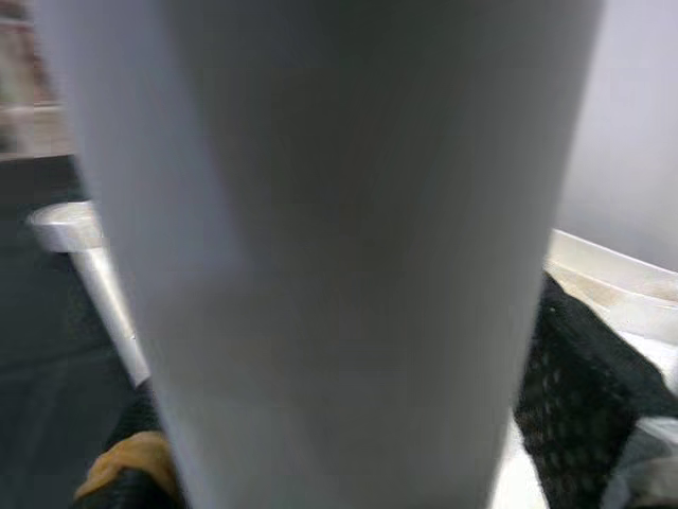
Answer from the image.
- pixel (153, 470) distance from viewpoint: 60 millimeters
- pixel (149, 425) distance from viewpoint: 67 millimeters
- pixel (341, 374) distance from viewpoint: 57 millimeters
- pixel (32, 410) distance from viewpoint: 270 millimeters
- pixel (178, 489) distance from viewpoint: 64 millimeters
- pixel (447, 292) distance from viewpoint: 53 millimeters
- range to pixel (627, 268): 355 millimeters
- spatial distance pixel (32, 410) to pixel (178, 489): 278 millimeters
